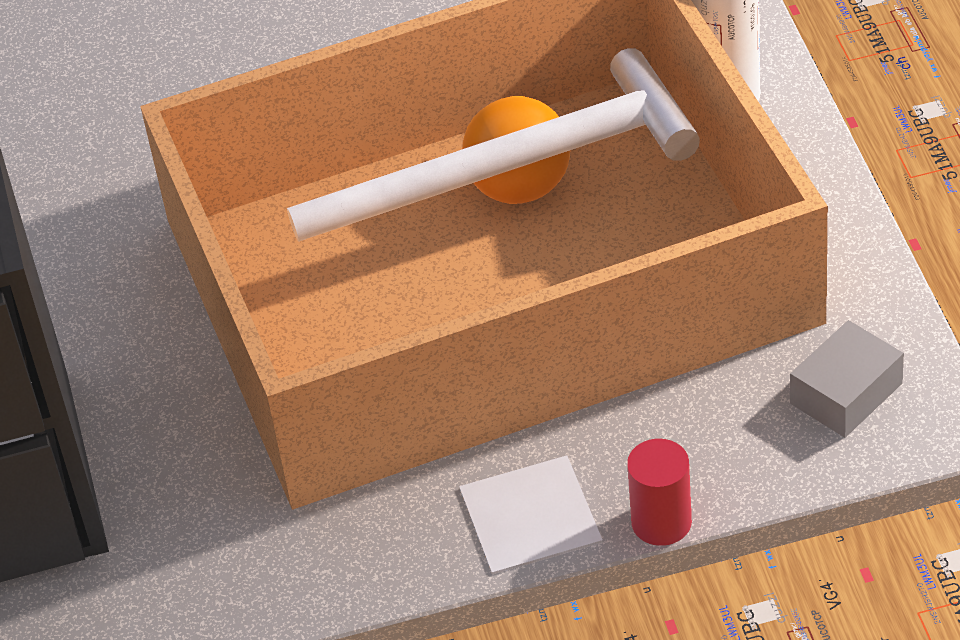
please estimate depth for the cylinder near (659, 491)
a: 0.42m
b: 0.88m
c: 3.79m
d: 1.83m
d
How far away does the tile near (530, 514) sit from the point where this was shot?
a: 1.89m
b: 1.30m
a
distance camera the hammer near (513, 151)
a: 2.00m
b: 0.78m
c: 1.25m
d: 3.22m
a
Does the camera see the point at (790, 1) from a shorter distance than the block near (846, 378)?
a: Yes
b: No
b
